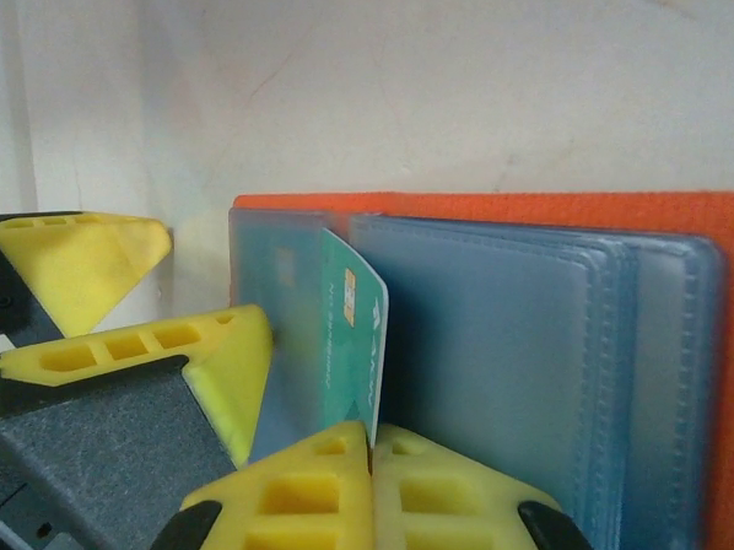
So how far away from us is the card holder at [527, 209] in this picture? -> 3.2 inches.
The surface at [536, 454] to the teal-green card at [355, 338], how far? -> Approximately 1.6 inches.
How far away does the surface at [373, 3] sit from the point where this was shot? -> Estimated at 4.2 inches.
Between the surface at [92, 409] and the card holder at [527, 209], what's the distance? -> That's roughly 3.5 inches.
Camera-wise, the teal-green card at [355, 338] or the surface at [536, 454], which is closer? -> The surface at [536, 454] is the nearer one.
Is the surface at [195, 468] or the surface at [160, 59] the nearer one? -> The surface at [195, 468], it seems.
